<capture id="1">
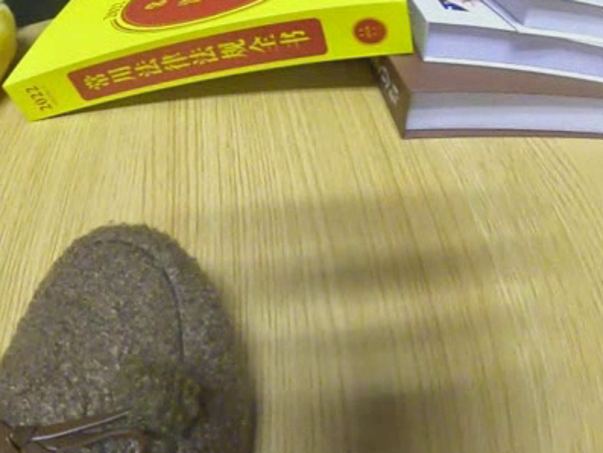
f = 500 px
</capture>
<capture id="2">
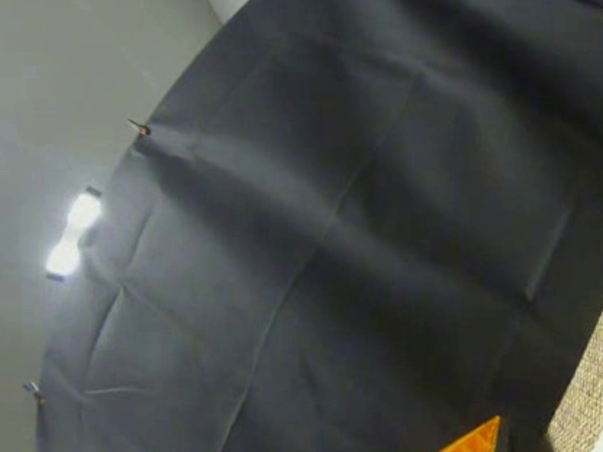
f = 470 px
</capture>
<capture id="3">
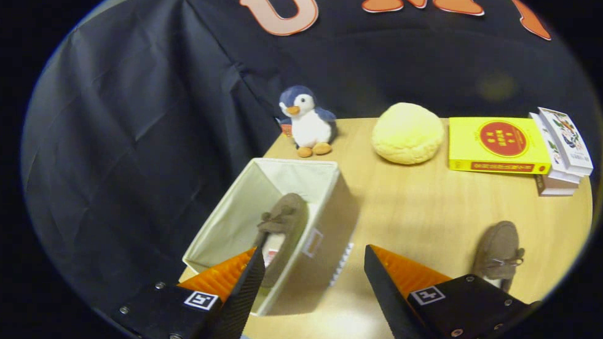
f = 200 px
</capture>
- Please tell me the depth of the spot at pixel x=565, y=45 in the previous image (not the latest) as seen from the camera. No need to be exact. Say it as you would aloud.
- seven hundred thirty-seven millimetres
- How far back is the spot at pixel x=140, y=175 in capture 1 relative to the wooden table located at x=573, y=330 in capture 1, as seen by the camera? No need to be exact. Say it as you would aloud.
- seventy-four millimetres
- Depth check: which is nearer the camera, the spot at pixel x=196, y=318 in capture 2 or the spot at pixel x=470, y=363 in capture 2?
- the spot at pixel x=470, y=363 in capture 2
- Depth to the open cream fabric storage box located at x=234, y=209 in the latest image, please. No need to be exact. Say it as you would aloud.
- three hundred seventy-three millimetres
